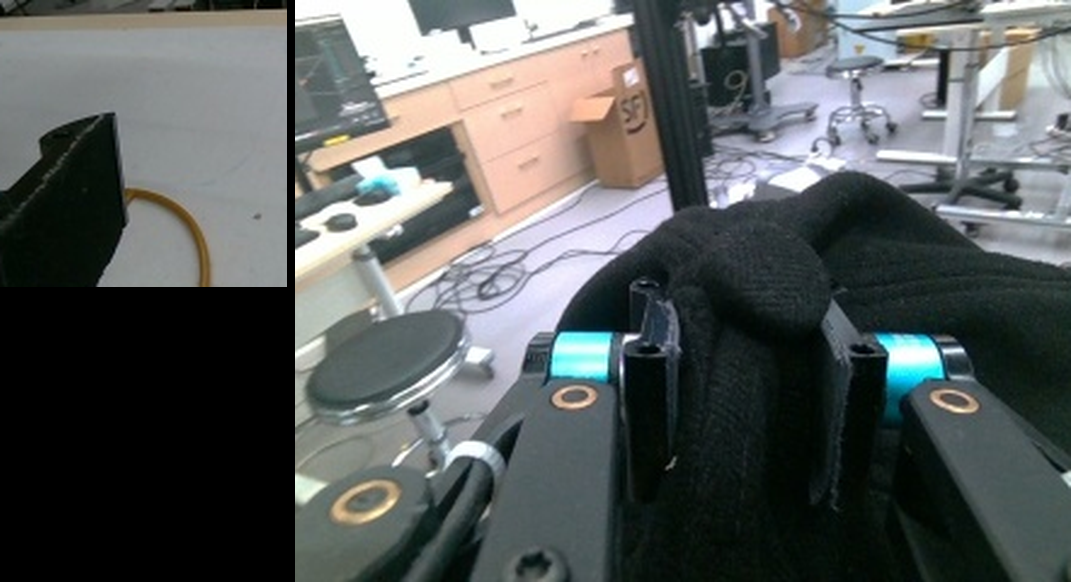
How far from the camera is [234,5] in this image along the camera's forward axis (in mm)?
1658

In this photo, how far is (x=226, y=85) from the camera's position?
39.2cm

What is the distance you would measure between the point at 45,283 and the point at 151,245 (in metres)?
0.216

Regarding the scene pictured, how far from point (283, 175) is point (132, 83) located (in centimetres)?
18.4

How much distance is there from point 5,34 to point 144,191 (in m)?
0.372

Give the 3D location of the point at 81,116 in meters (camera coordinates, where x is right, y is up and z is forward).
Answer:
(-0.046, 0.022, 0.426)

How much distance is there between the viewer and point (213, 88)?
0.396 meters

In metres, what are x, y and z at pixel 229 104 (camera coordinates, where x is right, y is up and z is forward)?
(0.063, 0.028, 0.372)

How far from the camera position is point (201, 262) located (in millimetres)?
264

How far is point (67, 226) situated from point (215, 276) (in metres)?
0.189

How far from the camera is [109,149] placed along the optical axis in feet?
0.326

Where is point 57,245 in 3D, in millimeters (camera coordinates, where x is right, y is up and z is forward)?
(-12, -15, 81)

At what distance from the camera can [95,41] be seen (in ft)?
1.756

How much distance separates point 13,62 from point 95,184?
1.583 feet

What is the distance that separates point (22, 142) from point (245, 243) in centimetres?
21.8

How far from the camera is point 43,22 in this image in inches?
24.58

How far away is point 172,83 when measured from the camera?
420 mm

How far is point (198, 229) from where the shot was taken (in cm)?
28.1
